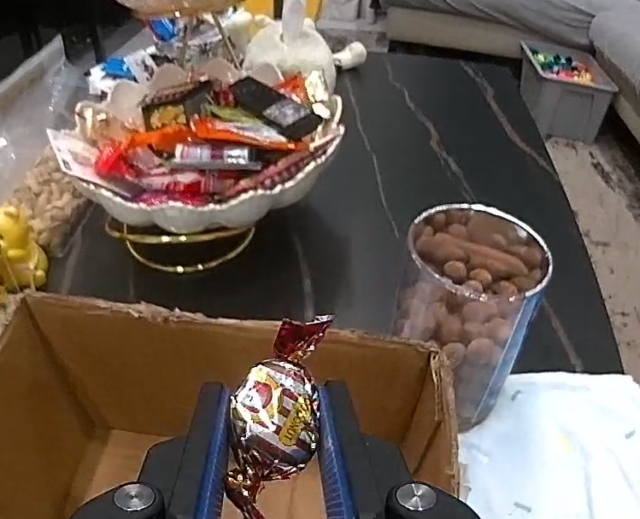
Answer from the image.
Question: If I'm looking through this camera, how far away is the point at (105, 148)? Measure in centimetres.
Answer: 45.6 centimeters

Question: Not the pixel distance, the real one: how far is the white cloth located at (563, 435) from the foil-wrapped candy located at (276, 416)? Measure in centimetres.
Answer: 34.3 centimeters

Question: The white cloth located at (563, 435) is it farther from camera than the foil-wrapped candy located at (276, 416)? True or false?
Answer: true

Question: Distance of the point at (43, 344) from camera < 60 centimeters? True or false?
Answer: true

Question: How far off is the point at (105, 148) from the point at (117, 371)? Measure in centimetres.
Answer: 24.7 centimeters

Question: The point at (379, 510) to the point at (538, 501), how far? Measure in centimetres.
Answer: 32.3 centimeters

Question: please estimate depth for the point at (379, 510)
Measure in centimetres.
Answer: 7.5 centimeters

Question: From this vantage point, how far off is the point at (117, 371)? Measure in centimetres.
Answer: 29.7 centimeters

